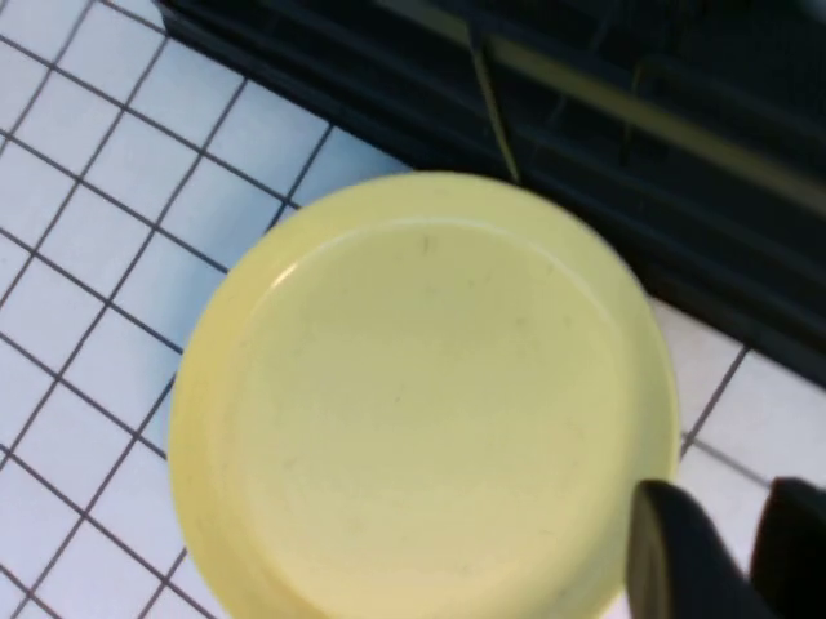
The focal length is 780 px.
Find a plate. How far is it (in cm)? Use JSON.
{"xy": [413, 401], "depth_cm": 32.7}
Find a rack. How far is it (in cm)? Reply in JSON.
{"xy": [620, 78], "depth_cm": 20.4}
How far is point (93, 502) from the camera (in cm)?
37.7
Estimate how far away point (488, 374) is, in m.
0.323
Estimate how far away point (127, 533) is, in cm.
37.0
